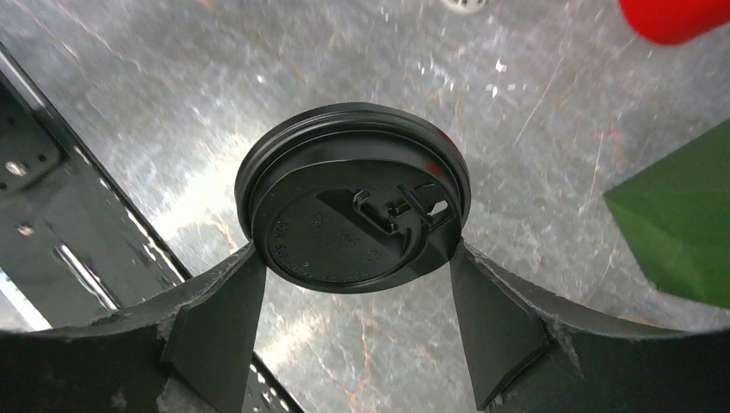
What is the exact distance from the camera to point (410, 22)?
1.154 feet

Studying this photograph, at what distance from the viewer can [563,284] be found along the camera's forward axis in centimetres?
36.4

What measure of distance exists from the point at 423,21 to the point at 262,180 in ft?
0.98

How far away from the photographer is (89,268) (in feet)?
1.09

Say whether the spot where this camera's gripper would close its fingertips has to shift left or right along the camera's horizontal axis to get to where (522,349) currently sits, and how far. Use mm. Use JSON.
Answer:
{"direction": "right", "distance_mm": 37}

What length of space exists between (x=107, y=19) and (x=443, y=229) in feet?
1.22

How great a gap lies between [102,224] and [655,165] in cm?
52.5

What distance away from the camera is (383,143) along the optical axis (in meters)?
0.12

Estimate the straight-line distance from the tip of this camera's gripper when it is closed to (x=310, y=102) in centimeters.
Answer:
23.2

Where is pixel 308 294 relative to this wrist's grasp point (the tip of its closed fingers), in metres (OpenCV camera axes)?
(-0.049, 0.064, 0.197)

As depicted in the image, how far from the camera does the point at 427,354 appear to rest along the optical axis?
0.35 metres

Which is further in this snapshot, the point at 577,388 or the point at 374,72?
the point at 374,72

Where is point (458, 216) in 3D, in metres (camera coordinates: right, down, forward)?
(0.034, 0.003, 0.133)

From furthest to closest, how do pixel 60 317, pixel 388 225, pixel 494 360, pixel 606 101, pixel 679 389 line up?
pixel 606 101 → pixel 60 317 → pixel 388 225 → pixel 494 360 → pixel 679 389

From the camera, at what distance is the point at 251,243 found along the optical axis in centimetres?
13.6

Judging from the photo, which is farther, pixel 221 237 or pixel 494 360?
pixel 221 237

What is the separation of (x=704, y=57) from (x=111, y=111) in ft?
1.89

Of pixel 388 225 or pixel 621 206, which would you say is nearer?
pixel 388 225

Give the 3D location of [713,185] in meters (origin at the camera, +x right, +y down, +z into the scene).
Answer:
(0.253, -0.016, 0.266)

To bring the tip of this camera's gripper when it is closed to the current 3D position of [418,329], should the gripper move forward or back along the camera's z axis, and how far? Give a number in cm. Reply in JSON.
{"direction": "forward", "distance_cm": 20.5}

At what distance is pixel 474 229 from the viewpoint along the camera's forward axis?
0.36 metres

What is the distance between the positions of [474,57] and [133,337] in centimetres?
36.9

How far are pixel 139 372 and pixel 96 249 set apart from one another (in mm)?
337

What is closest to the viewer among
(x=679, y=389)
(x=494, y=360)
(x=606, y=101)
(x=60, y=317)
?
(x=679, y=389)

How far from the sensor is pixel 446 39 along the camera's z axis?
0.35 meters

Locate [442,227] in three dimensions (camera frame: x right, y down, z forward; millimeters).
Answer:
(29, 7, 136)

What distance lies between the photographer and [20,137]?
12.59 inches
